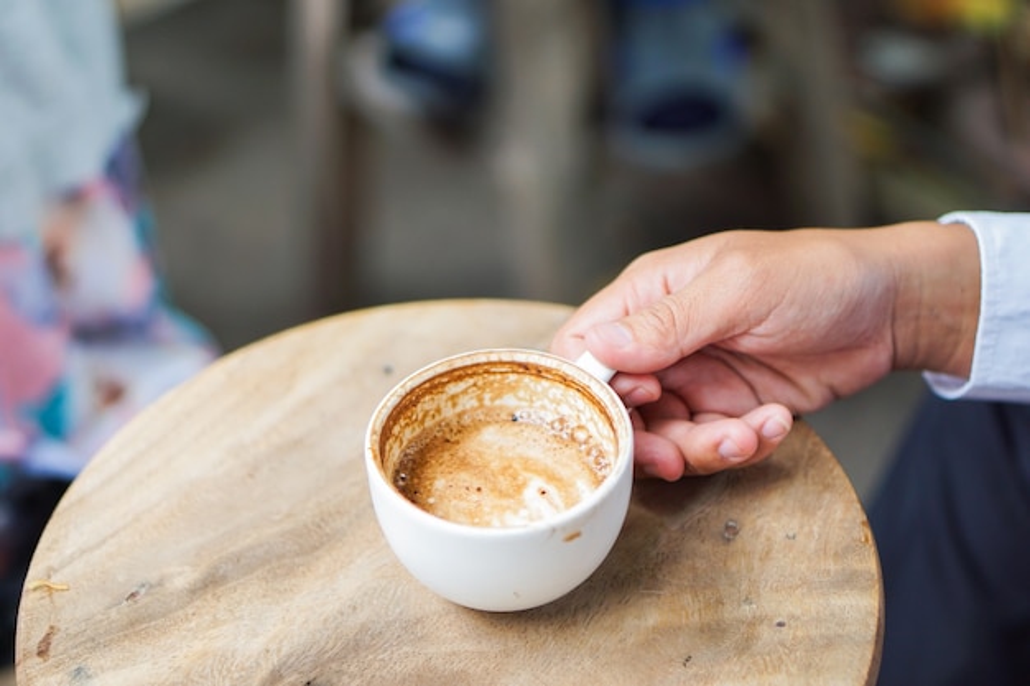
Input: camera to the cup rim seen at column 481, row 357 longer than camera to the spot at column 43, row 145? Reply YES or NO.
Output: NO
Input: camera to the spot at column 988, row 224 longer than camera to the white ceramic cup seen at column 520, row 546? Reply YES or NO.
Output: YES
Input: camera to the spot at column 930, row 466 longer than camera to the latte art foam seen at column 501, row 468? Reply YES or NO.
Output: YES
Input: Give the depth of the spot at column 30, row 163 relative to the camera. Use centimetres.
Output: 79.5 cm
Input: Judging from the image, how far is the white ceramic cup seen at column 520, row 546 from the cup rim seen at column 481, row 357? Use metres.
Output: 0.096 m
